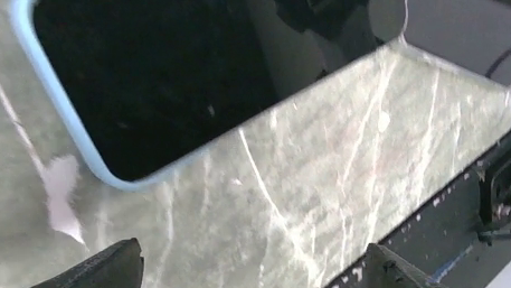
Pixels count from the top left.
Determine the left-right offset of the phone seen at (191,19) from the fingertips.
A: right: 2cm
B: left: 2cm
B
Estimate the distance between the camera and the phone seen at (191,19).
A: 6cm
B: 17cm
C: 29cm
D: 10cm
B
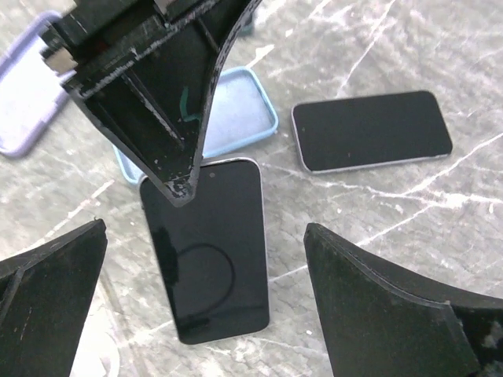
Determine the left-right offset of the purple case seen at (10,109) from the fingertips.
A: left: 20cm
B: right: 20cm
A
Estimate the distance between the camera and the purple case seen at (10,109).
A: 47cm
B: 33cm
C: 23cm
B
